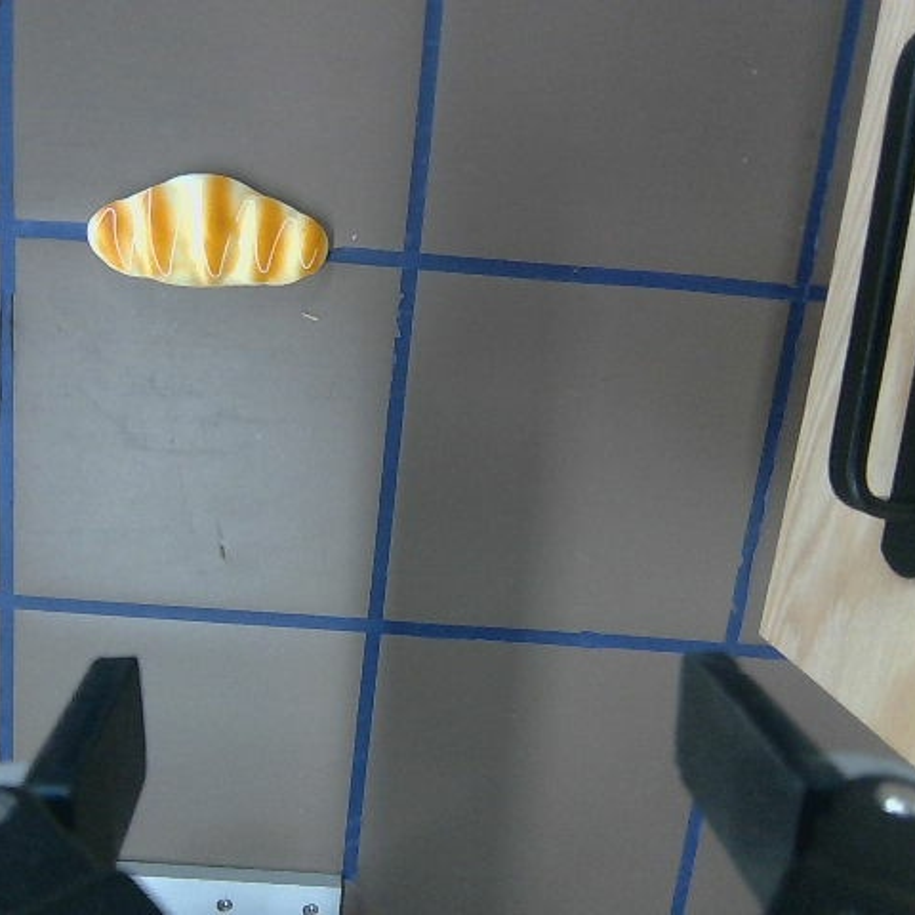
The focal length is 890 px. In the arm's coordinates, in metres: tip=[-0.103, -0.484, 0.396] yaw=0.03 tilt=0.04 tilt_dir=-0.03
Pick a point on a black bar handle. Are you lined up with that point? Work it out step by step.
Black bar handle: pixel (912, 509)
Where the gripper would land: (353, 384)
Gap right in the picture: about 0.189 m
Gap up in the picture: about -0.016 m
Picture right, in the arm's axes = (cos(yaw), sin(yaw)) = (cos(0.03), sin(0.03)) = (1.000, 0.030)
Picture up, in the arm's axes = (-sin(yaw), cos(yaw)) = (-0.030, 1.000)
Move = gap right * picture right + gap up * picture up = 0.189 * (1.000, 0.030) + (-0.016) * (-0.030, 1.000) = (0.189, -0.010) m
New position = tip + move = (-0.103, -0.484) + (0.189, -0.010) = (0.086, -0.494) m
Length of the move = sqrt(0.189^2 + (-0.010)^2) = 0.189 m
Lined up (within 0.02 m)? 0.189 >= 0.02, so no
